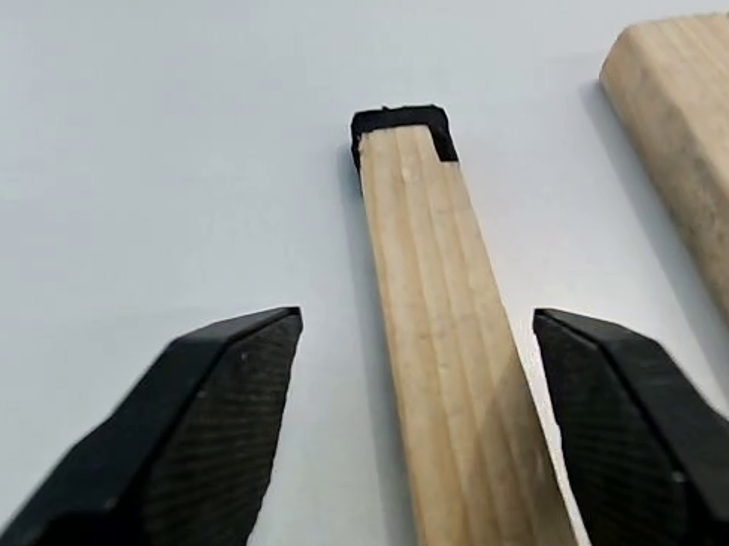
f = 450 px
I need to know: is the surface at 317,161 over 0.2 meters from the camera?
No.

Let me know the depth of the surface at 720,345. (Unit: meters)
0.095 meters.

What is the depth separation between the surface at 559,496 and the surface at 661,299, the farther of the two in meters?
0.030 meters.

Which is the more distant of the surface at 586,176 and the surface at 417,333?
The surface at 586,176.

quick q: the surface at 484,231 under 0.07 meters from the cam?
No.

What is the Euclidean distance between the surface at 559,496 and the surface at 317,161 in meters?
0.103 meters.

